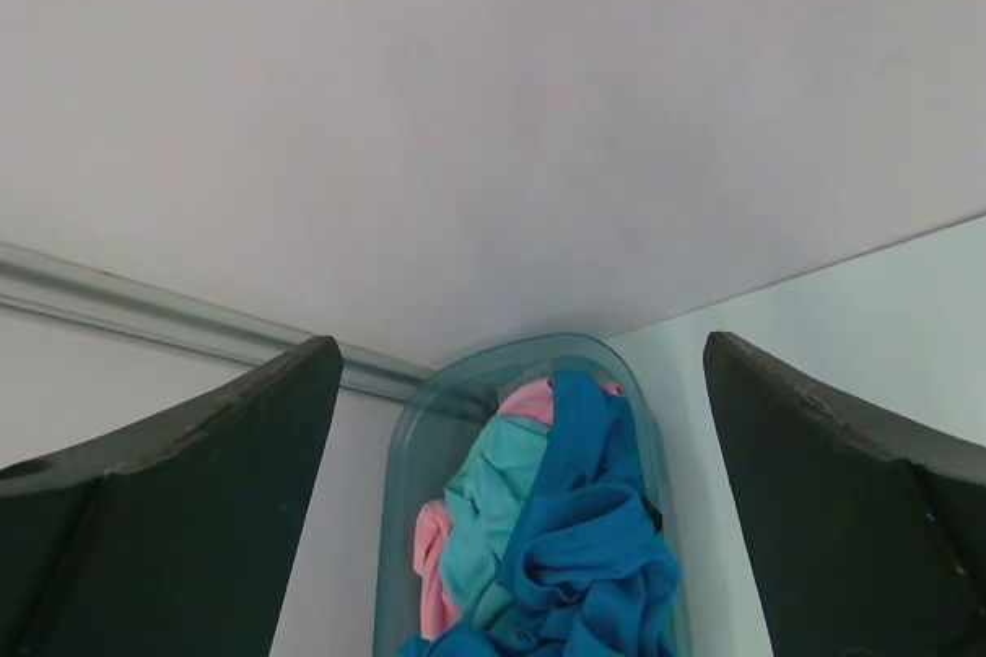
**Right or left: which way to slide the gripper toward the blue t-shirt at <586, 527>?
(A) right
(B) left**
A

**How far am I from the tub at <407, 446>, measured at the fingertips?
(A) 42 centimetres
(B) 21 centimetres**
A

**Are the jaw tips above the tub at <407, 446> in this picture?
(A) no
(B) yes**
B

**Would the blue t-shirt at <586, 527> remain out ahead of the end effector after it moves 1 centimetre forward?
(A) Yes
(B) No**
A

